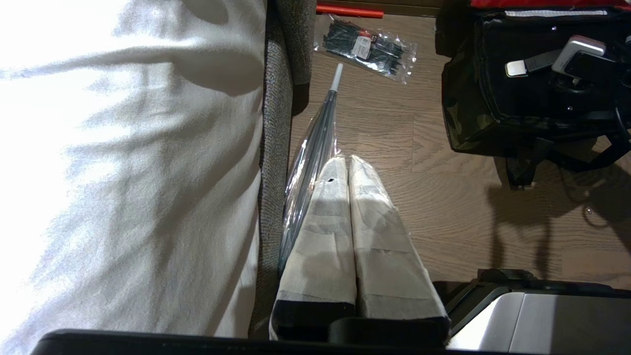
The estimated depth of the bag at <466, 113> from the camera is 60.7 cm.
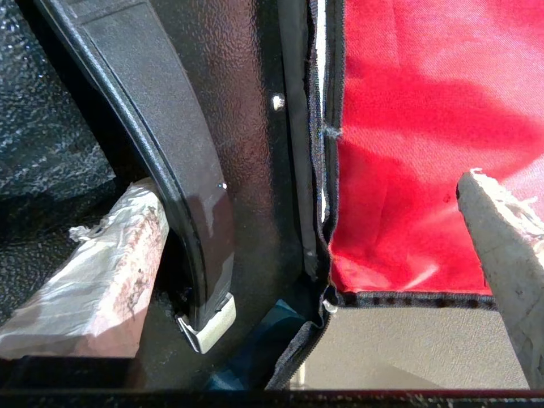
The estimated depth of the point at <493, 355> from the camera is 30.5 cm.
